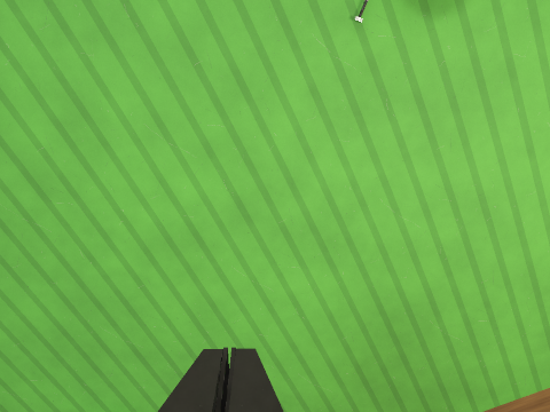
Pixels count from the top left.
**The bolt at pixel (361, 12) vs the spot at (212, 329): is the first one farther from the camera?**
no

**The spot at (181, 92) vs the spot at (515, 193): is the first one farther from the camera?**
no

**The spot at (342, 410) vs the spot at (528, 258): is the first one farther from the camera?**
yes

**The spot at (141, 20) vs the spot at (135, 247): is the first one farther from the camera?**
no

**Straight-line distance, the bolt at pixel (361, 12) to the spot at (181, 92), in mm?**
164

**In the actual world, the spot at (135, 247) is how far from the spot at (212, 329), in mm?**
126

